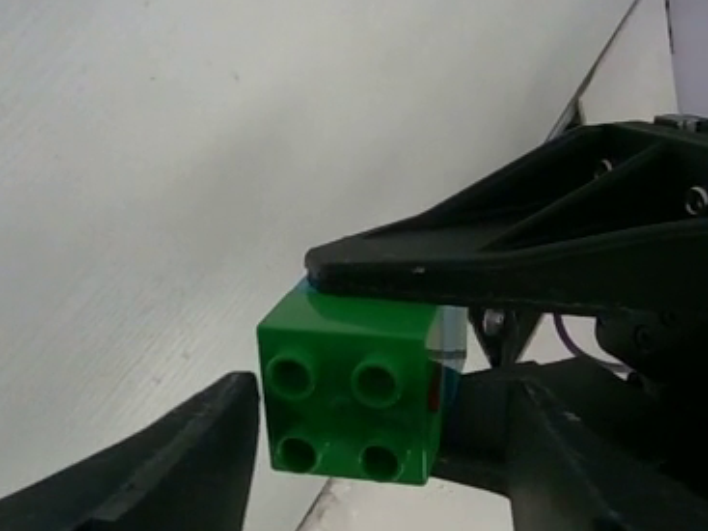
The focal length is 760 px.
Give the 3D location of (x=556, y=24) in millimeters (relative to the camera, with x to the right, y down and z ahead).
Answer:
(149, -177, 554)

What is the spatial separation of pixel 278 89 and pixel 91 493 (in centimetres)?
29.6

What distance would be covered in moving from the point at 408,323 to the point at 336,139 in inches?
10.67

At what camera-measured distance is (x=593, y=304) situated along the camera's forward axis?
13.5 cm

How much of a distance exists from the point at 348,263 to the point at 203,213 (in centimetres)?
20.2

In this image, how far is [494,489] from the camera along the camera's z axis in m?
0.157

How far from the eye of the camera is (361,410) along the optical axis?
138 mm

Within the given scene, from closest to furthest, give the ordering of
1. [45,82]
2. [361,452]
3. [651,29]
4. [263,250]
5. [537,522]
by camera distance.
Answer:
1. [537,522]
2. [361,452]
3. [45,82]
4. [263,250]
5. [651,29]

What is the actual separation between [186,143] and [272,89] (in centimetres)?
5.5

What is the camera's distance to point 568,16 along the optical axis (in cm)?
56.5

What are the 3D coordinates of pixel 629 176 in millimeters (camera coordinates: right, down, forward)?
(58, -19, 156)

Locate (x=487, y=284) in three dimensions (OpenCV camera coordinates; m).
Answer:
(0.025, 0.004, 0.142)

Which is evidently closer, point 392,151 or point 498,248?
point 498,248

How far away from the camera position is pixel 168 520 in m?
0.096

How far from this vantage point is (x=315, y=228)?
1.306 ft

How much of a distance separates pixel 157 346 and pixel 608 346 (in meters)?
0.208

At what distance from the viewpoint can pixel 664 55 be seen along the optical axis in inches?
28.67

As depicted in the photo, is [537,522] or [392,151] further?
[392,151]

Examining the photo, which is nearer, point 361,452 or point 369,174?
point 361,452

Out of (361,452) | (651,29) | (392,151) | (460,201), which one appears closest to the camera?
(361,452)

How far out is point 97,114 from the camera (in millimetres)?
295

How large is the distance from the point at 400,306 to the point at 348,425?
25 millimetres

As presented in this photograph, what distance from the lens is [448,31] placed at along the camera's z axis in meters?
0.455
